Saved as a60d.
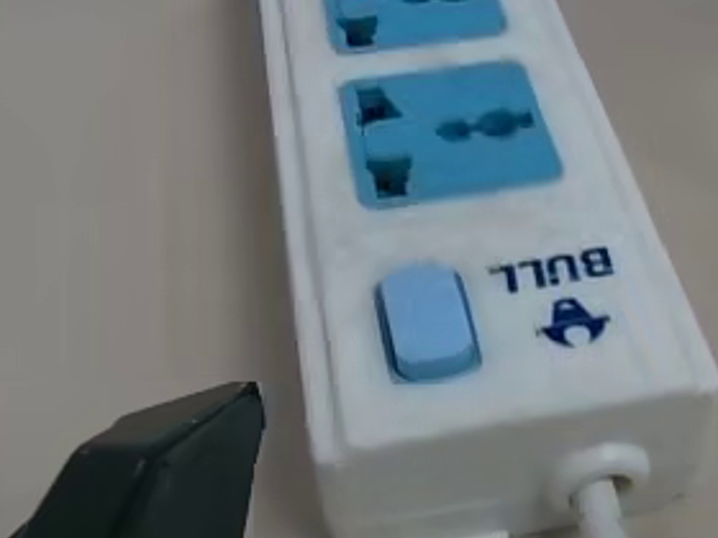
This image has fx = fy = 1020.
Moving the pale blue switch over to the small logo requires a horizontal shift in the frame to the right.
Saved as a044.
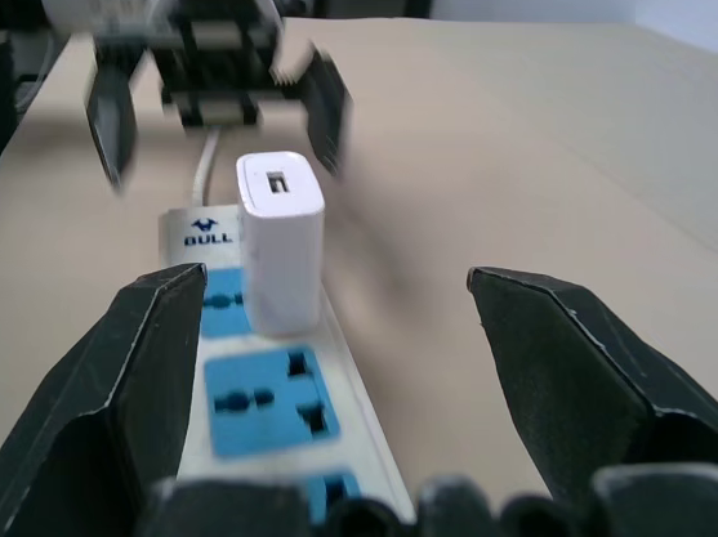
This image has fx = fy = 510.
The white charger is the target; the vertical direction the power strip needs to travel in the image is up.
